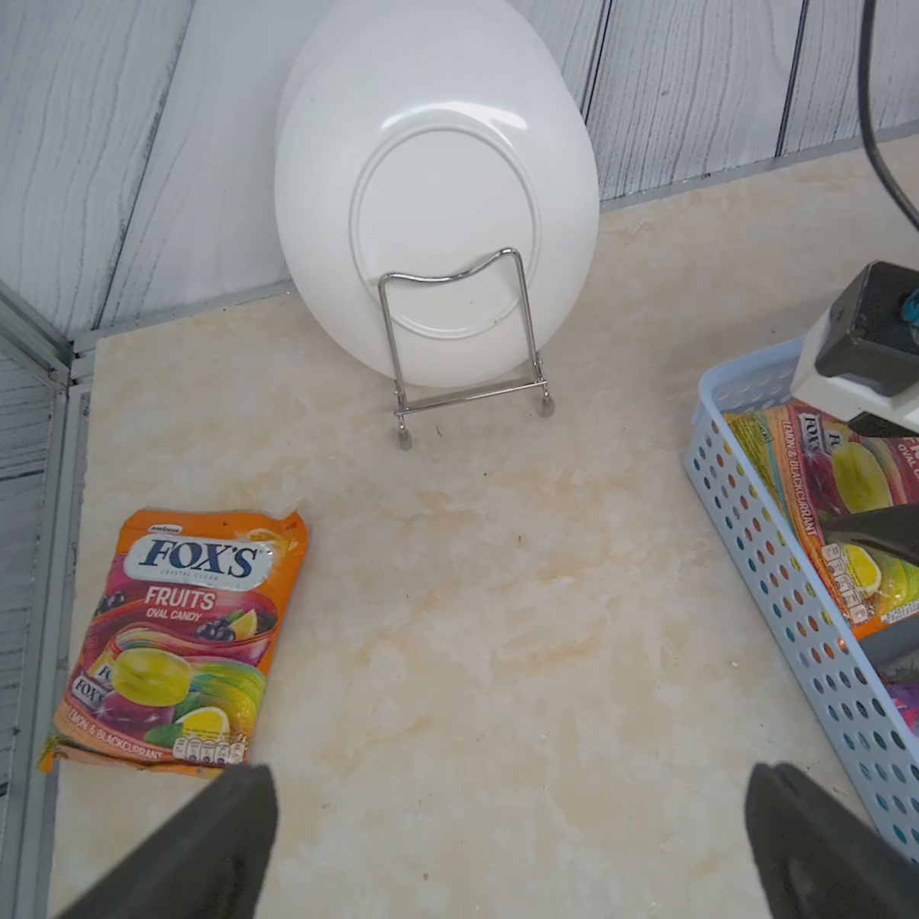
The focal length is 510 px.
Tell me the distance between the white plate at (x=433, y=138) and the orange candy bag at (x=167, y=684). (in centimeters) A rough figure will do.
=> The distance is about 33 centimeters.
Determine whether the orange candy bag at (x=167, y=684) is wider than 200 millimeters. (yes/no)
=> No
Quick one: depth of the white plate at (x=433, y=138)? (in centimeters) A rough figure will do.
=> The depth is 27 centimeters.
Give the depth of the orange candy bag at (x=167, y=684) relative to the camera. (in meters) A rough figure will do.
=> Its depth is about 0.31 meters.
